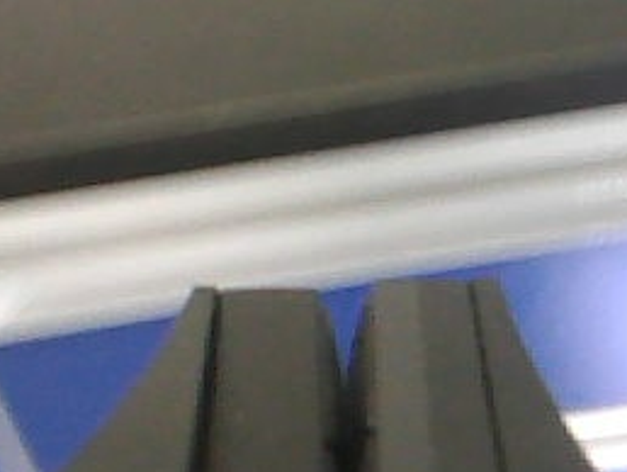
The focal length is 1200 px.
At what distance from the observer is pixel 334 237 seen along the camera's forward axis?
16.76 inches

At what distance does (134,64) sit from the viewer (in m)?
0.380

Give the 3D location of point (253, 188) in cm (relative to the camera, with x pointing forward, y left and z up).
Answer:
(40.2, 2.0, 1.6)

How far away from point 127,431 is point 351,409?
20 mm

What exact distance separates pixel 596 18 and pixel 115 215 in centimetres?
17.0

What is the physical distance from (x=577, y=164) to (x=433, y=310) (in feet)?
1.020

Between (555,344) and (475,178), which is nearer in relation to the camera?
(475,178)

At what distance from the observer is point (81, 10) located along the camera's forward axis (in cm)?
40.6

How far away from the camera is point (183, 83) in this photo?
0.369 m

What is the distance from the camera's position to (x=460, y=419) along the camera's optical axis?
9.5cm

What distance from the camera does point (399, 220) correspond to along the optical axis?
0.422 metres

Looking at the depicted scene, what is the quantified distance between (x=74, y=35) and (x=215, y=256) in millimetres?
92

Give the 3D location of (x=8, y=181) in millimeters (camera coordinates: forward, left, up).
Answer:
(370, 93, 17)

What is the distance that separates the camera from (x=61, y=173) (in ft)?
1.210

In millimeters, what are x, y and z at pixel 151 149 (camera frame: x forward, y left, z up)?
(365, 49, 26)

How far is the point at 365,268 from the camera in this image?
1.437 ft

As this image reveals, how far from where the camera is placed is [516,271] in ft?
1.466

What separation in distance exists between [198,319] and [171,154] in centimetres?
26.1

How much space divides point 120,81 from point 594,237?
18.1 centimetres
